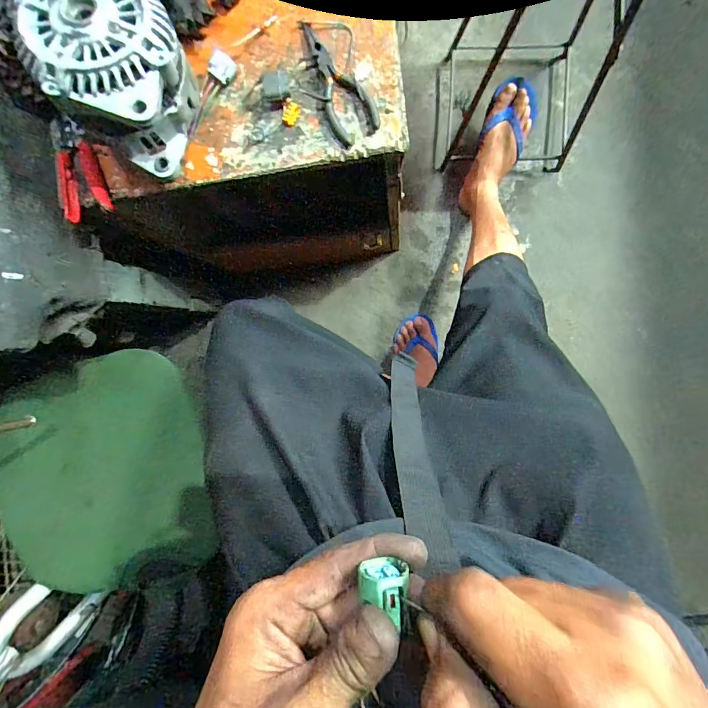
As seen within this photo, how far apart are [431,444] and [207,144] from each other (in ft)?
1.419

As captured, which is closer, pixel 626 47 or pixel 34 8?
pixel 34 8

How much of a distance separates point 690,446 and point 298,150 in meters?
1.177

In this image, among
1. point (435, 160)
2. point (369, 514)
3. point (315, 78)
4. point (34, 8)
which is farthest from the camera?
point (435, 160)

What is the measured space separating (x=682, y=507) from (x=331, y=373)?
1095 mm

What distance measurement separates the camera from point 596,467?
32.7cm

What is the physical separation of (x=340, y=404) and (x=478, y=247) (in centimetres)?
44.9

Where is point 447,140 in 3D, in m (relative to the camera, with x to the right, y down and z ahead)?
(0.215, -0.493, 0.913)

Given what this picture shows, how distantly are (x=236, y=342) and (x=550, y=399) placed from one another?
36.0cm

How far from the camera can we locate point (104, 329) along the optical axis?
2.802 feet

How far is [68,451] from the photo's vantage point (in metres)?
0.705

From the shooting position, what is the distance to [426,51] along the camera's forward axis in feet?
3.115

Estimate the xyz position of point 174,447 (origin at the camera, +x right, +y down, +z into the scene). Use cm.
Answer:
(-33.8, 17.6, 74.7)

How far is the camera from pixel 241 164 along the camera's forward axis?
1.562 ft

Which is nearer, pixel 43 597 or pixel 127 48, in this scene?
pixel 127 48

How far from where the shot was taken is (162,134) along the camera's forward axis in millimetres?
423

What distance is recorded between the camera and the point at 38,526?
707 millimetres

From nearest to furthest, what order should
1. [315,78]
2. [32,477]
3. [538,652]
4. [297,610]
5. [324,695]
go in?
[538,652], [324,695], [297,610], [315,78], [32,477]

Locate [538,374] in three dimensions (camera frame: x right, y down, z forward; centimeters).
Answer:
(20.0, 2.3, 43.1)

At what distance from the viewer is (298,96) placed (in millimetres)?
458

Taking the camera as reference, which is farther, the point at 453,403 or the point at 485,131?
the point at 485,131

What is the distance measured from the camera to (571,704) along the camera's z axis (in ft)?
0.359

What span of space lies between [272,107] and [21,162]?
0.305 metres
